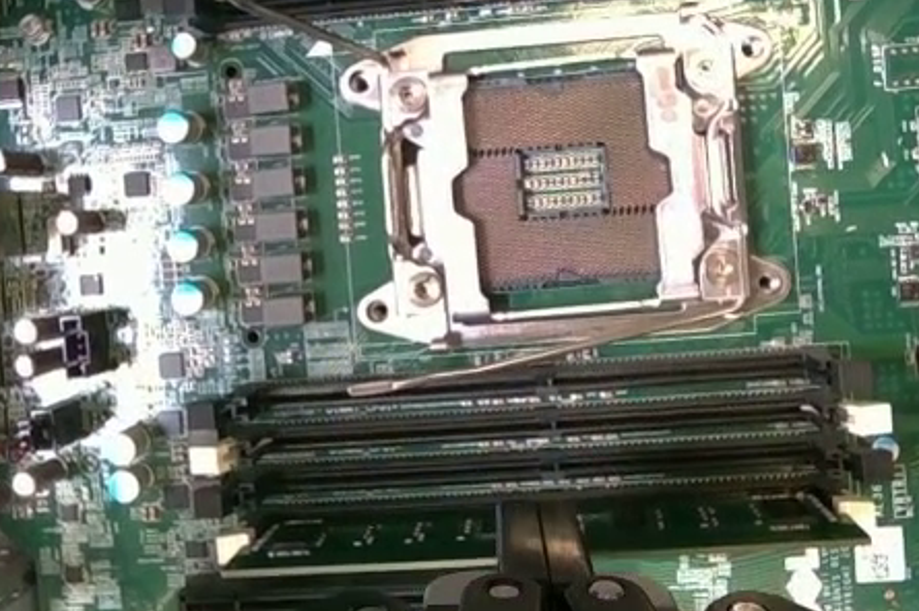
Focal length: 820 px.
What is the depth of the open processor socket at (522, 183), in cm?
19.3
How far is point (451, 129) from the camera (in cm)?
19.5
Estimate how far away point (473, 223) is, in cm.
19.7
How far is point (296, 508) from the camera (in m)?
0.200
